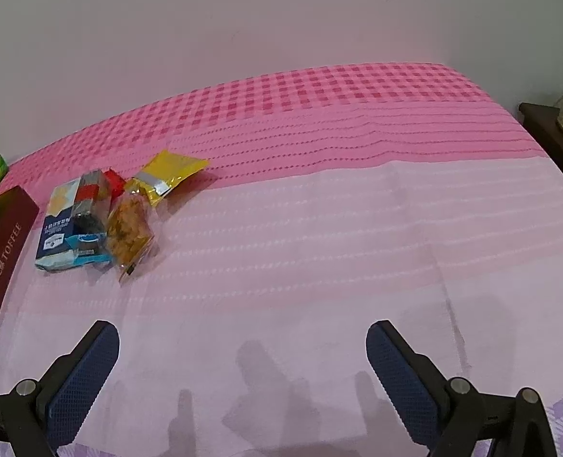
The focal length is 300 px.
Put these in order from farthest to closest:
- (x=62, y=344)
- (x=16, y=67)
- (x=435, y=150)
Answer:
(x=16, y=67), (x=435, y=150), (x=62, y=344)

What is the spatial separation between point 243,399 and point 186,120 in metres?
0.380

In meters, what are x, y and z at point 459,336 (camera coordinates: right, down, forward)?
(0.118, 0.068, 0.158)

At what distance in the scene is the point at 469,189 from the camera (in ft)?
0.779

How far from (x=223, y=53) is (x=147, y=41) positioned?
0.138 metres

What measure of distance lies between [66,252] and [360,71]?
492 millimetres

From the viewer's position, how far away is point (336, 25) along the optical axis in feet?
1.346

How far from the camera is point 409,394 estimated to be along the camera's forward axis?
7.3 cm

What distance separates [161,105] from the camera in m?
0.470

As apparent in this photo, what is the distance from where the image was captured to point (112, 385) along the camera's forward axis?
0.163 m

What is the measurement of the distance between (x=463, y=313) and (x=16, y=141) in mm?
880

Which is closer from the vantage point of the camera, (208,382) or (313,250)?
(208,382)

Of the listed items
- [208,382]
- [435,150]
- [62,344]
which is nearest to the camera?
[208,382]

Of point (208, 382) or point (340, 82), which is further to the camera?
point (340, 82)

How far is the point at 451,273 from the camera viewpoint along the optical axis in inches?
7.42

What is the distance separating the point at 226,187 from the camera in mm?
282

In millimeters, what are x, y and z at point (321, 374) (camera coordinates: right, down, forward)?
(26, 86, 159)

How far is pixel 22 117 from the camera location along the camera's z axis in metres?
0.446

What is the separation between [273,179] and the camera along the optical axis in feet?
0.915

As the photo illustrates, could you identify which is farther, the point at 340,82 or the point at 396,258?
the point at 340,82

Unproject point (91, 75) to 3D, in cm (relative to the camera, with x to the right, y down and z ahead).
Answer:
(-35.1, -30.2, 42.5)

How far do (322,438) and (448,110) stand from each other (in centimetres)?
39.4

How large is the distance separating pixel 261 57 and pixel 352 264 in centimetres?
41.1
